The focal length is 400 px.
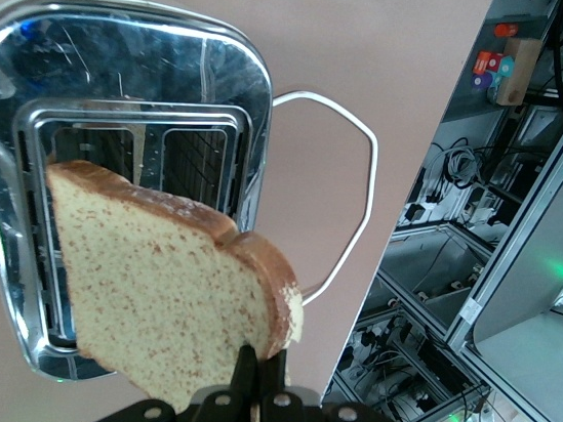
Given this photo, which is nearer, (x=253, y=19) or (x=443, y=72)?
(x=253, y=19)

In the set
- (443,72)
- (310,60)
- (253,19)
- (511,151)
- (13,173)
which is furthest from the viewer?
(511,151)

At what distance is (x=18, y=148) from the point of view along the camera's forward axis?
18.8 cm

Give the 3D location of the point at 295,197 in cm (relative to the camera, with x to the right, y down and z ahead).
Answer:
(2.0, -1.8, 54.3)

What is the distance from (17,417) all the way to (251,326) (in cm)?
53.0

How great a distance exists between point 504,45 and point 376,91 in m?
1.385

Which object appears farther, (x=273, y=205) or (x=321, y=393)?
(x=321, y=393)

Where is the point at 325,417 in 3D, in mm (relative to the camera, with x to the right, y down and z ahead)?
(12, 58, 109)

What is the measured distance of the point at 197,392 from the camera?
0.126 m

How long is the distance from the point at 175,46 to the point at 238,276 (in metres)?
0.124

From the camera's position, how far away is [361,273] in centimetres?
72.6

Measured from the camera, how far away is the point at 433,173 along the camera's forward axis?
1.803m

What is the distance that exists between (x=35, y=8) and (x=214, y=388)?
0.168 meters

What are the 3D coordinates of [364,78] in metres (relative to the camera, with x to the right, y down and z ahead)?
(0.104, -0.166, 0.498)

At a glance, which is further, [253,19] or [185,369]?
[253,19]

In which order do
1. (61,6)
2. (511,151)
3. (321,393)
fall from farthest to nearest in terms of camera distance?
(511,151) → (321,393) → (61,6)

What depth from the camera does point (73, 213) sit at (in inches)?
7.26

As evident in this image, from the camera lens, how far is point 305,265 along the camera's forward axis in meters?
0.629

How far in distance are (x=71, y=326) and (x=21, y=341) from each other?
0.029 meters

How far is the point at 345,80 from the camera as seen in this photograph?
0.485 m

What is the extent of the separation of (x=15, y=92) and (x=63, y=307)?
0.132m

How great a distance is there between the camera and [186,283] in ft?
0.520

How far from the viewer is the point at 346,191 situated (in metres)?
0.587
